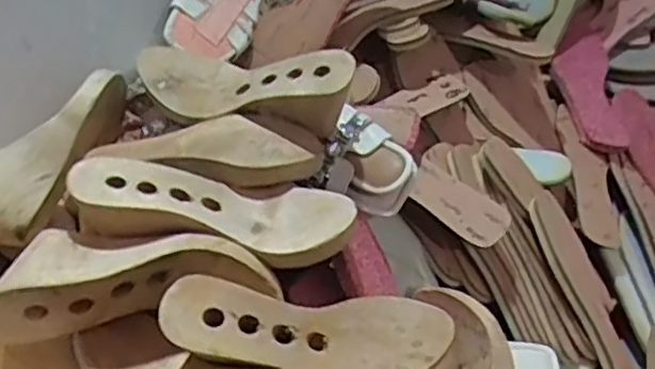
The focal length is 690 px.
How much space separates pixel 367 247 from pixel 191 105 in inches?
8.64

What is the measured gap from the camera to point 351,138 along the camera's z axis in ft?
2.18

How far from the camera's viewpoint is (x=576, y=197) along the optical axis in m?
0.79

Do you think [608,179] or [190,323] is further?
[608,179]

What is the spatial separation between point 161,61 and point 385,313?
0.32 meters

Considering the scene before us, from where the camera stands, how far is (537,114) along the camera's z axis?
2.660ft

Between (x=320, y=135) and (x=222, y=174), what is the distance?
0.350 ft

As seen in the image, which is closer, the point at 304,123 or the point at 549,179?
the point at 304,123

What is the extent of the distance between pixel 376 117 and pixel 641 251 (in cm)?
37.4

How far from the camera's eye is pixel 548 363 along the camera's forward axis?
2.203 feet

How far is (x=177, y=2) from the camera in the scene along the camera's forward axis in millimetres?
718

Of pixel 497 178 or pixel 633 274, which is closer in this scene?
pixel 497 178

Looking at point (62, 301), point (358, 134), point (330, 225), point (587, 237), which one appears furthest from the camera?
point (587, 237)

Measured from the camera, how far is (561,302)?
2.312 feet

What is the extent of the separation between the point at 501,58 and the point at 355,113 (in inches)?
7.85

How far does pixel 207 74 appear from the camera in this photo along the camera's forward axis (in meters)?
0.69

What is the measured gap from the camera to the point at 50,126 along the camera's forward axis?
2.077ft

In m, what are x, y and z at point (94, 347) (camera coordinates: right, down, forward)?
(-0.181, 0.126, 0.534)

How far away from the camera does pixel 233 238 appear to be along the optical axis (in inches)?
22.36

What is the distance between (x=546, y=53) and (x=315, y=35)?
0.836 ft

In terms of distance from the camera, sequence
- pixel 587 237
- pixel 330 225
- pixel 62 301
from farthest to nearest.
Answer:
1. pixel 587 237
2. pixel 330 225
3. pixel 62 301

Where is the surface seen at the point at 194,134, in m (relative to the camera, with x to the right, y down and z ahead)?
(-0.118, -0.044, 0.612)

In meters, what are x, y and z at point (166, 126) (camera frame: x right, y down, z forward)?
(-0.161, -0.058, 0.692)
